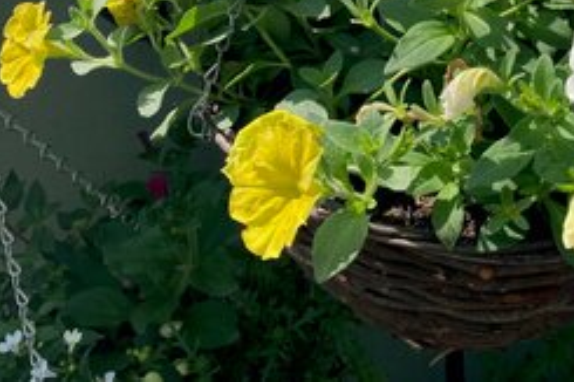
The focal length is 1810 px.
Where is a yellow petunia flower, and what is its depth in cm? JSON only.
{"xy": [275, 179], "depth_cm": 91.3}
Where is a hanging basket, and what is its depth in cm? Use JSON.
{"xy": [467, 287], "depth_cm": 97.5}
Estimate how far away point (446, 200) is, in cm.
95.2
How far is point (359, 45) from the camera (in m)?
1.056
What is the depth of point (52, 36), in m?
1.069
